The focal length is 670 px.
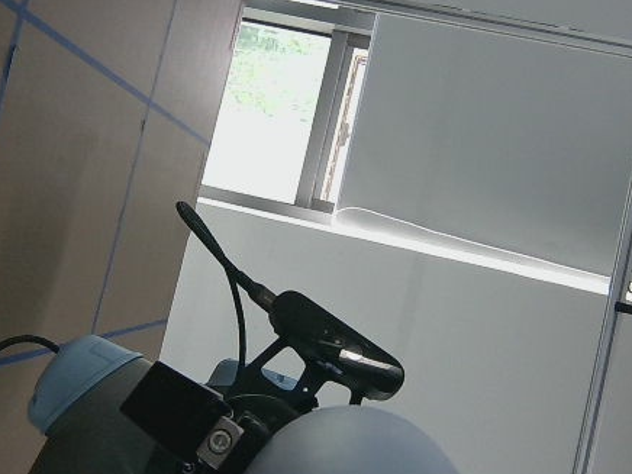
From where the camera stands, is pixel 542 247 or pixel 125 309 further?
pixel 542 247

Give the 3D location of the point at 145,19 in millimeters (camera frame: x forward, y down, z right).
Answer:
(1013, -332, -260)

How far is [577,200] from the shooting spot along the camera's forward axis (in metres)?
2.528

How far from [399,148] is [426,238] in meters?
0.366

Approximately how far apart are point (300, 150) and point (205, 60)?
5.404ft

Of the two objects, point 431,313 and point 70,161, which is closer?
point 70,161

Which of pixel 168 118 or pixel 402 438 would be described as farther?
pixel 168 118

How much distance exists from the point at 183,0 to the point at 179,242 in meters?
0.521

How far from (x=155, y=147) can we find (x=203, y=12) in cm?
28.0

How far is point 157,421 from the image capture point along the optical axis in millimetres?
305

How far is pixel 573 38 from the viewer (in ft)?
4.683

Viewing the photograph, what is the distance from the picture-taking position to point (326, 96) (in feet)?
9.580

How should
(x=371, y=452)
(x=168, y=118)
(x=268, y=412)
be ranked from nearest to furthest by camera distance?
(x=371, y=452)
(x=268, y=412)
(x=168, y=118)

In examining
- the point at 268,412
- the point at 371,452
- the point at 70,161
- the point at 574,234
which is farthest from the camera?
the point at 574,234

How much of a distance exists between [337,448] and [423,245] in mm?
2418

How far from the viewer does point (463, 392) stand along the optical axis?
2543 millimetres

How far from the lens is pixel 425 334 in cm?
256.2

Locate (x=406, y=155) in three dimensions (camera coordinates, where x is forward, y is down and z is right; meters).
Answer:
(2.612, -0.317, 0.353)

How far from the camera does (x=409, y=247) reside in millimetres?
2580

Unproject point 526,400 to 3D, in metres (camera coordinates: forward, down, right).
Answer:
(2.520, 0.604, 0.779)

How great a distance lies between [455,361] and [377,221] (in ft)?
1.986

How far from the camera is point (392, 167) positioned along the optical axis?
8.596 ft

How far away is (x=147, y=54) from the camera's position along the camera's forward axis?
41.11 inches
